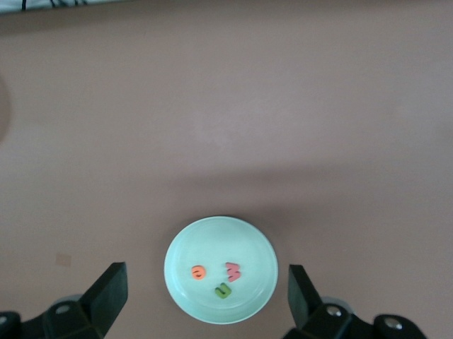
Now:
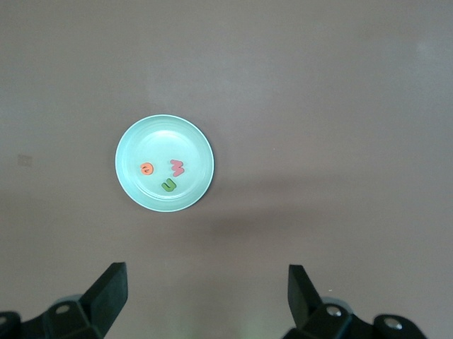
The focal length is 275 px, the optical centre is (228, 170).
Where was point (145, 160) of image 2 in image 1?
[197, 263]
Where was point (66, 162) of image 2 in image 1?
[107, 262]
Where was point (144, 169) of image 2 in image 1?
[195, 274]
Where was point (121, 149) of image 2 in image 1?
[171, 252]
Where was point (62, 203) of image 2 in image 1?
hidden
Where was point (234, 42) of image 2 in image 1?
[300, 132]
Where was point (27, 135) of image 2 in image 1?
[66, 232]
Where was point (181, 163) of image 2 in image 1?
[238, 266]
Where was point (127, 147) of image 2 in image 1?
[177, 250]
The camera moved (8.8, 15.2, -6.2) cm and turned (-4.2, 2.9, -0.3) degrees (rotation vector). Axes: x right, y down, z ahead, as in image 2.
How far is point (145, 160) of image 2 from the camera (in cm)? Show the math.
Same point in image 1: (197, 263)
Lens distortion: small
Without the rotation = (197, 263) rotated by (4.2, -2.9, 0.3) degrees = (183, 241)
Disparity in y = 241 − 160 = 81 px
Pixels from centre = 241 − 170 = 71 px
Depth = (focal length × move down − pixels from centre × move ahead) / disparity = (275 × 15.2 − 71 × (-6.2)) / 81 = (4180 − (-440.2)) / 81 = 4620.2 / 81 = 57.0 cm
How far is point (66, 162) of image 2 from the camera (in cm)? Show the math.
Same point in image 1: (107, 262)
Lens distortion: small
Without the rotation = (107, 262) rotated by (4.2, -2.9, 0.3) degrees = (92, 241)
Disparity in y = 241 − 162 = 79 px
Pixels from centre = 241 − 170 = 71 px
Depth = (focal length × move down − pixels from centre × move ahead) / disparity = (275 × 15.2 − 71 × (-6.2)) / 79 = (4180 − (-440.2)) / 79 = 4620.2 / 79 = 58.5 cm
